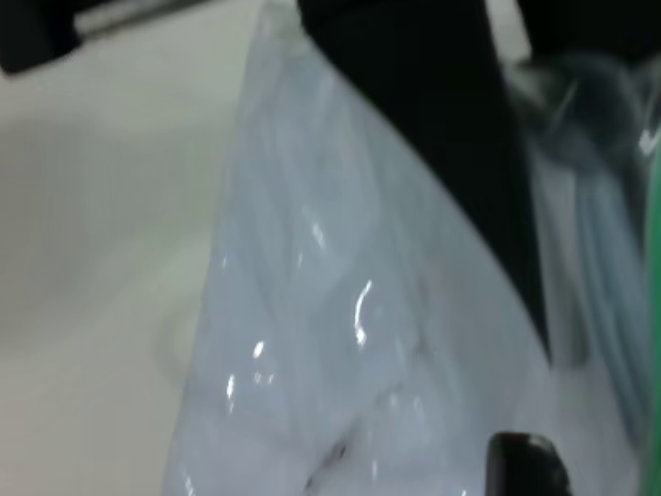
Question: Let me know the depth of the spot at [176, 260].
Answer: 15.4 inches

Question: Can you tell if the spot at [84, 140] is more than 24 inches away from the camera?
Answer: nope

Question: Compare the depth of the spot at [231, 413] and the spot at [157, 151]; which is closer to the camera?
Answer: the spot at [231, 413]

Question: Who is nearer to the camera, the spot at [124, 143] or the spot at [173, 422]?
Answer: the spot at [173, 422]

Question: Compute the norm of the vector from the spot at [176, 260] to the spot at [173, 422].
Answer: 2.7 inches

Question: How far does the camera sit from the spot at [222, 416]?
Answer: 13.5 inches

Question: Find the distance between the spot at [222, 416] and the spot at [84, 140].
Answer: 6.4 inches

